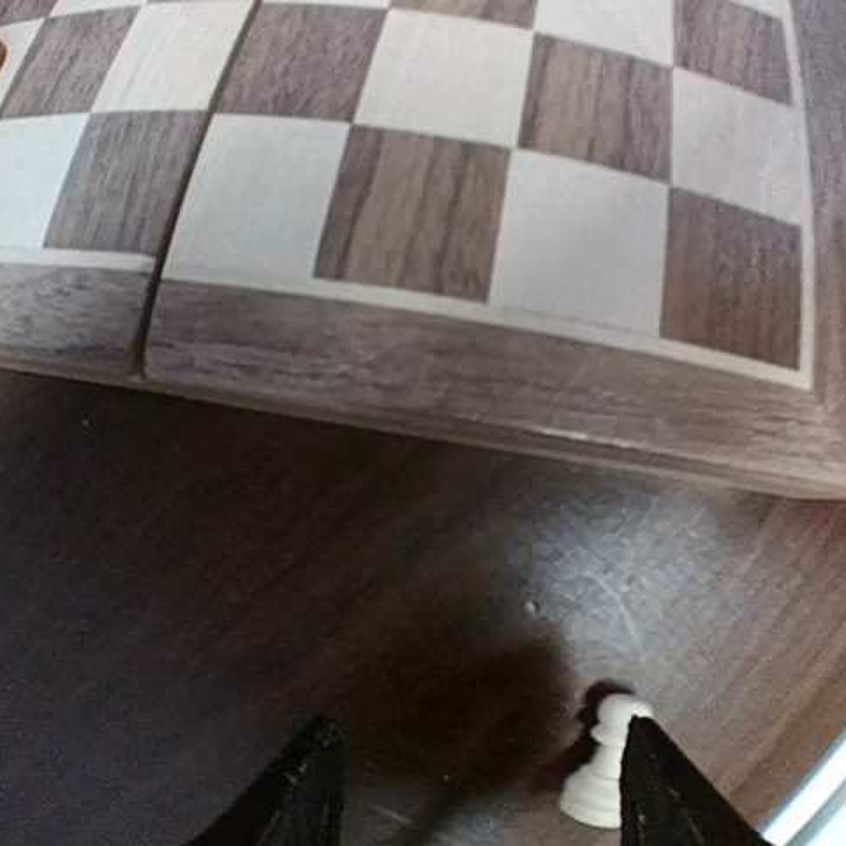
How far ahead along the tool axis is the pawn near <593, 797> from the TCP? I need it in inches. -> 0.3 inches.
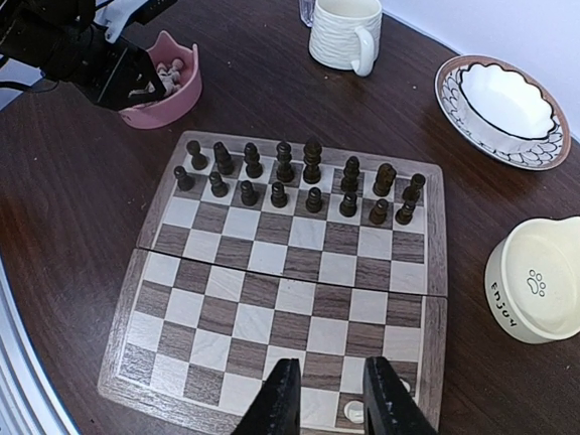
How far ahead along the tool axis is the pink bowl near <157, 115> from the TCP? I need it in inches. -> 12.4 inches.
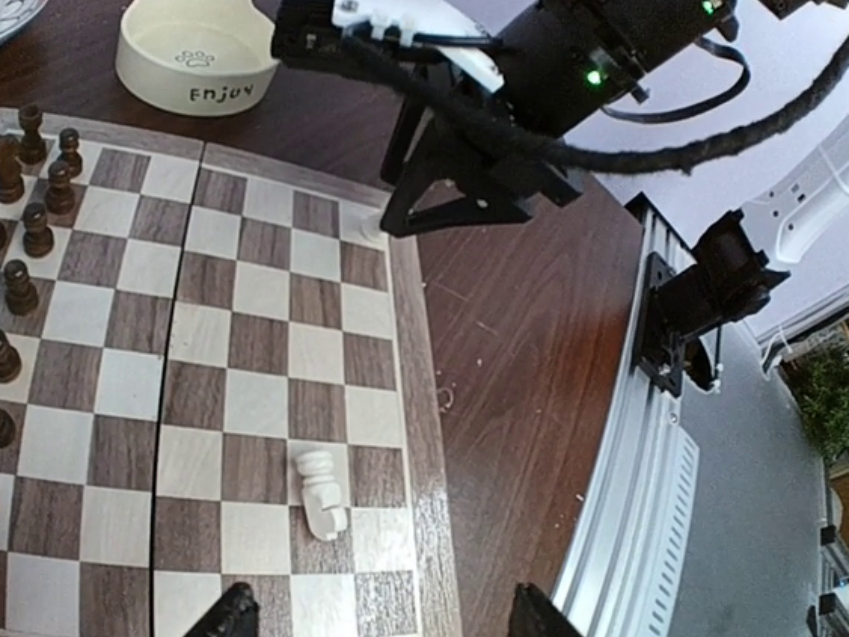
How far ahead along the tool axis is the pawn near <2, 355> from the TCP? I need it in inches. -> 3.1 inches.
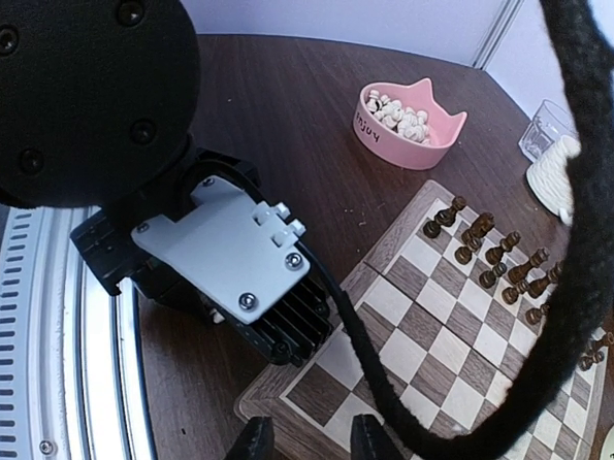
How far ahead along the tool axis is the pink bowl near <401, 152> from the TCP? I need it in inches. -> 12.3 inches.
